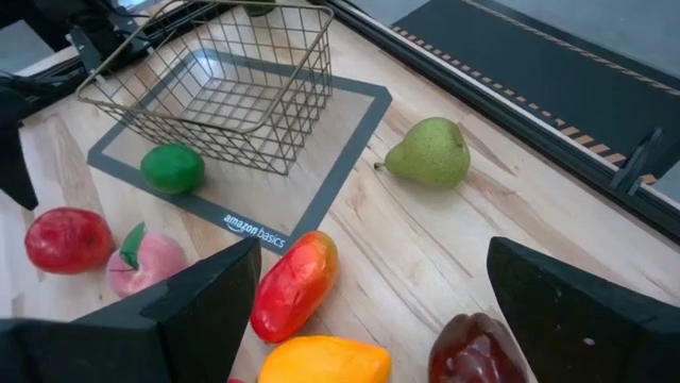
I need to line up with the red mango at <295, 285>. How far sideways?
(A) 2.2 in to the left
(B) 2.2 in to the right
A

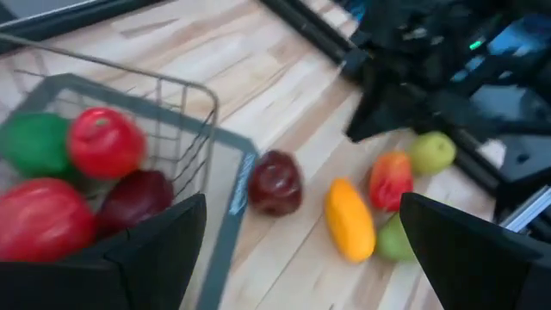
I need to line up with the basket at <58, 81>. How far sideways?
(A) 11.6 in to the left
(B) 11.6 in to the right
A

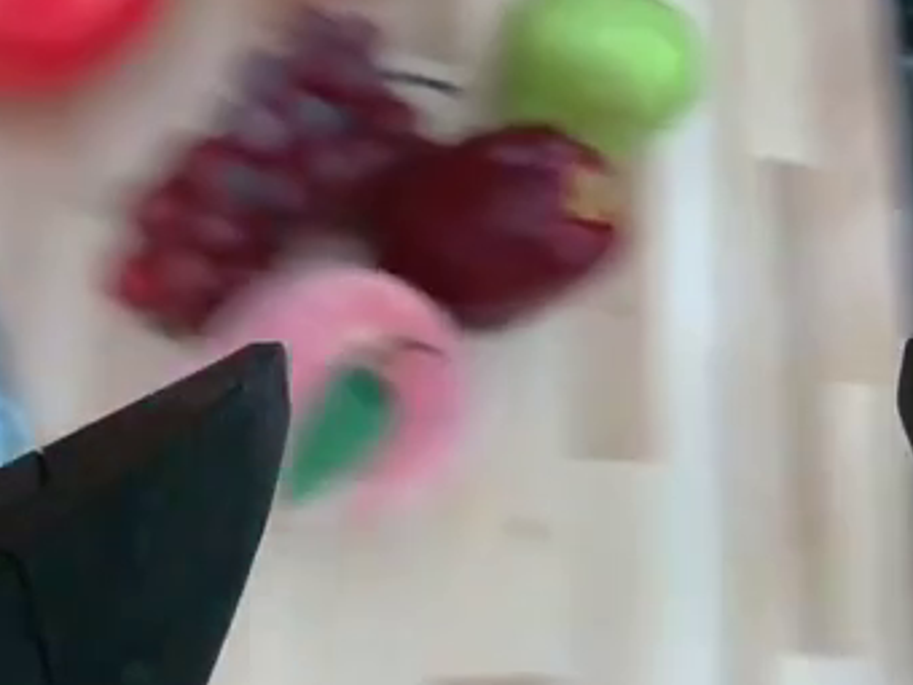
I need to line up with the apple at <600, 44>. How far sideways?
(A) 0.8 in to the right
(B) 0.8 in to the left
A

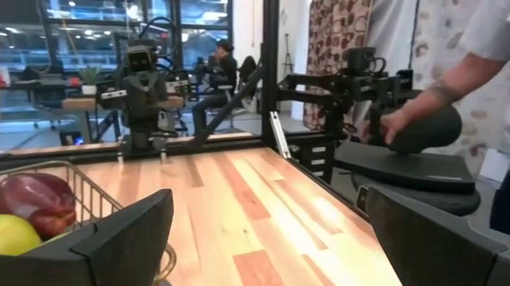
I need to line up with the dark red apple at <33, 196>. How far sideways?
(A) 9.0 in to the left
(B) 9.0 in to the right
A

